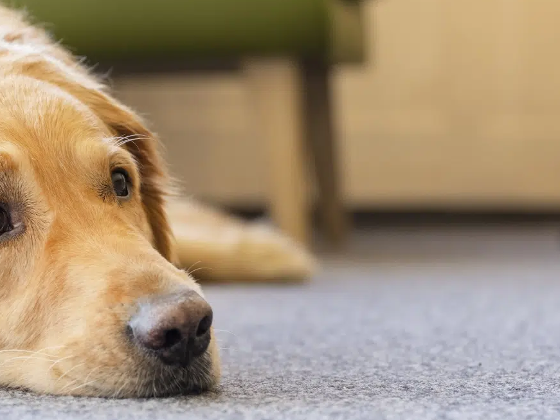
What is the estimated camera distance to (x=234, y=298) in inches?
108

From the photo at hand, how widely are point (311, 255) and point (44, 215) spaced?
2076mm

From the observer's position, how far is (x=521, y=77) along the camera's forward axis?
5.79 meters

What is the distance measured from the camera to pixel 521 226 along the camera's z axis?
562cm

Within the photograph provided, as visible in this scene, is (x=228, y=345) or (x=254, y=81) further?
(x=254, y=81)

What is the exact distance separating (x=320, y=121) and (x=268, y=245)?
1.40 m

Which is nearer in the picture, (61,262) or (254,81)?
(61,262)

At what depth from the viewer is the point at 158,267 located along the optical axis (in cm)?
153

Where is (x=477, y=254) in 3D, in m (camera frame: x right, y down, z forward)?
(0.56, 0.13, 4.06)

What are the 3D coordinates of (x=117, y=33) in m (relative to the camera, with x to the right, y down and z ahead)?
(-0.40, -0.43, 3.45)

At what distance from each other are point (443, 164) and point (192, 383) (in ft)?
13.9

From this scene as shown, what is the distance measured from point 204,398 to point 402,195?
4.15 m

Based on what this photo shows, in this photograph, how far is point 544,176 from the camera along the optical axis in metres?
5.89

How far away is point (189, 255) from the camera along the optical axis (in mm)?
2817

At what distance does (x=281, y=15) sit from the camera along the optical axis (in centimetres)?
342

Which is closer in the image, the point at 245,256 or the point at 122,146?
the point at 122,146

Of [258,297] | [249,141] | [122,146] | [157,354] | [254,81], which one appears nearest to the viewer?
[157,354]

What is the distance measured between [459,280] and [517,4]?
278cm

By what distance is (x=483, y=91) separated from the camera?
573 centimetres

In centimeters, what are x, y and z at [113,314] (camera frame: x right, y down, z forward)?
(-17, 11, 146)

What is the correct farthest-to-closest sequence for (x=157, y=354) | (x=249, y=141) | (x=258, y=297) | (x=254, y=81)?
(x=249, y=141) > (x=254, y=81) > (x=258, y=297) > (x=157, y=354)

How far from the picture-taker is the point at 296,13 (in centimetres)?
342

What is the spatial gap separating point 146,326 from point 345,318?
98 cm
